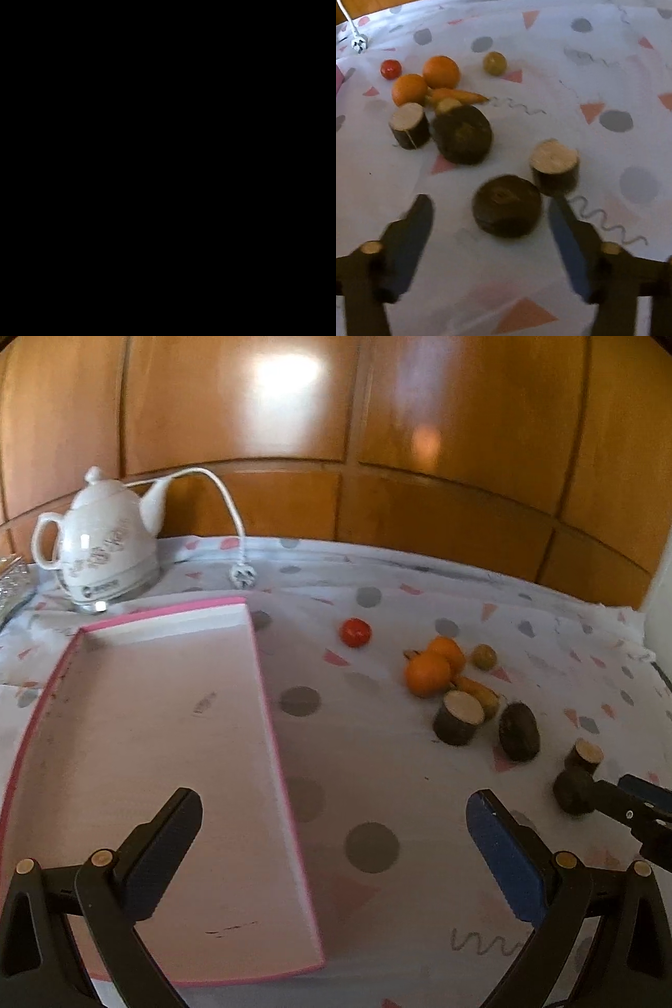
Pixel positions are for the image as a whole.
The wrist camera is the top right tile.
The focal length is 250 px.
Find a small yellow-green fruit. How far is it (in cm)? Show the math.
Location: (494, 63)
Edge pixels: (495, 51), (495, 77)
Size in pixels = 77 − 51 = 26 px
True size ≈ 2.8 cm
Distance from the camera = focal length × true size ÷ size in pixels = 250 × 2.8 ÷ 26 = 26.9 cm
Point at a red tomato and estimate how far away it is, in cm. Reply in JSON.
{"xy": [391, 69], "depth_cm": 29.2}
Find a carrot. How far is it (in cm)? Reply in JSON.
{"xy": [457, 96], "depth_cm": 23.7}
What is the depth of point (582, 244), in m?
0.08
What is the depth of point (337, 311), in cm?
11.8
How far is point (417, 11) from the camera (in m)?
0.44
